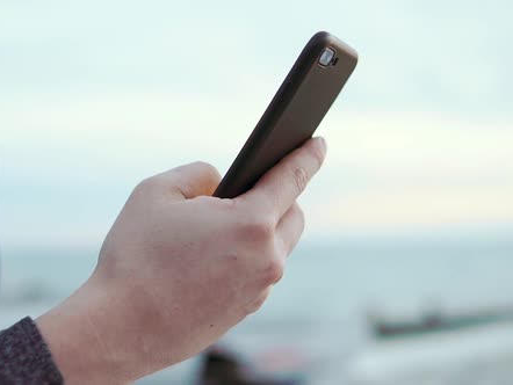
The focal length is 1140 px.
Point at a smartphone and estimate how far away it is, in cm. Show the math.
Position in the image: (293, 111)
Edge pixels: (226, 197), (344, 43)
Apparent size = sqrt((344 - 226)**2 + (197 - 43)**2) = 194 px
Actual size ~ 11.2 cm
Distance from the camera = focal length * actual size / apparent size = 1140 * 11.2 / 194 = 65.8 cm
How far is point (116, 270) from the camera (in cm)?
62.4
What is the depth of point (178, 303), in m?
0.611
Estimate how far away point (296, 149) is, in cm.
69.4
